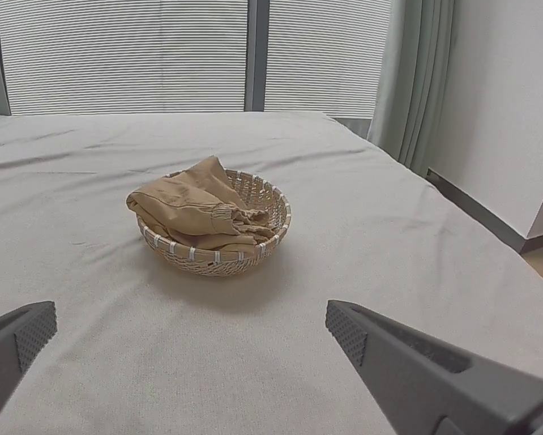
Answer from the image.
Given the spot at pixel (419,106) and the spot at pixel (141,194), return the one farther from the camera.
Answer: spot at pixel (419,106)
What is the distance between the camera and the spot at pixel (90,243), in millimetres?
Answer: 478
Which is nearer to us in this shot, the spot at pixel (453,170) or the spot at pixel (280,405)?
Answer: spot at pixel (280,405)
